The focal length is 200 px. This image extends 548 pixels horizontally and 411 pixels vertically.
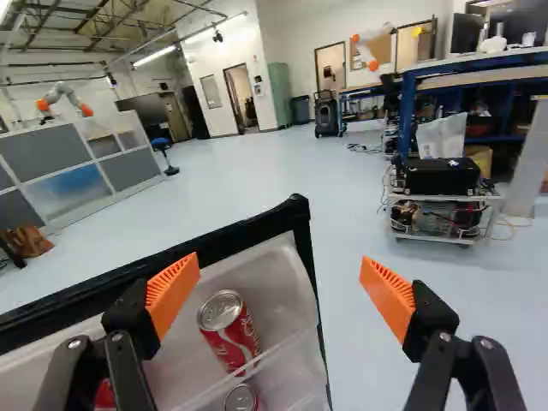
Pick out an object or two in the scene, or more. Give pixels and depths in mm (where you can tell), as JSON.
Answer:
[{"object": "open fridge door", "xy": [295, 248]}, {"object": "wheeled cart", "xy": [441, 218], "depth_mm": 1186}, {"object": "red soda can", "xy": [229, 335]}]

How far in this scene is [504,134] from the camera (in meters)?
1.627

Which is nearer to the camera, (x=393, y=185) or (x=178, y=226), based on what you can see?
(x=393, y=185)

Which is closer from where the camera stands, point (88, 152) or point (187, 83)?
point (88, 152)

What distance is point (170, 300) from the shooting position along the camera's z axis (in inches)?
5.22

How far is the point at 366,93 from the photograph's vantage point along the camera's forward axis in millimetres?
4034

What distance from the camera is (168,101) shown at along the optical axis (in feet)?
24.815

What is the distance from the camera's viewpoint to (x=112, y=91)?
6.574 meters

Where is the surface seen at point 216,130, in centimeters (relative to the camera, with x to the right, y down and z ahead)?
(-255.5, -324.2, 770.3)

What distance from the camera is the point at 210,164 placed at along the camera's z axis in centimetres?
425.7

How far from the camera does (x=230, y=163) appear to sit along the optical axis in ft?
13.157

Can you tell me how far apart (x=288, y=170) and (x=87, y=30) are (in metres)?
7.926

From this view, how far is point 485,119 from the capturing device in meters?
1.662

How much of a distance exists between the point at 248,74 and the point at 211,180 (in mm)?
4767

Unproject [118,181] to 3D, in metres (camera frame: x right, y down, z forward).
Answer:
(-2.572, -0.531, 3.133)

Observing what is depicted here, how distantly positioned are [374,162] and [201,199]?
92.96 inches

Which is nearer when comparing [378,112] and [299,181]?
[299,181]

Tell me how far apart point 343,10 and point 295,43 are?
1.469 m
